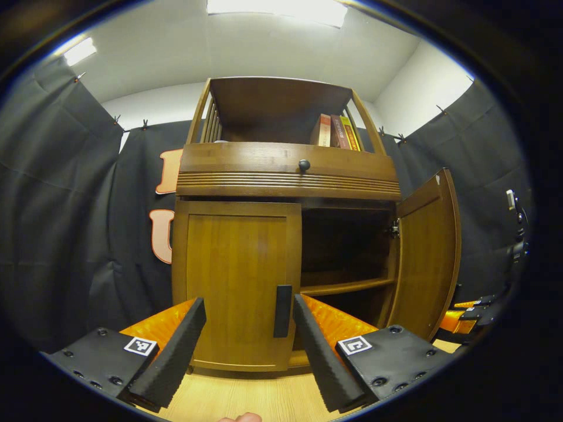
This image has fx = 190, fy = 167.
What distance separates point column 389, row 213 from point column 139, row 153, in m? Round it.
I'd say 1.35 meters.

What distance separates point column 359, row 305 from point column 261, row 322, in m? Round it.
I'd say 0.39 meters.

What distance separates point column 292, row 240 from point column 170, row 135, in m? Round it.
I'd say 1.13 meters.

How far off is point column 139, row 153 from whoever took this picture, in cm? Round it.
Close to 90 centimeters.

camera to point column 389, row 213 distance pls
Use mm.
That's 488 millimeters.

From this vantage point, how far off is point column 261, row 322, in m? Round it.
I'd estimate 0.34 meters.

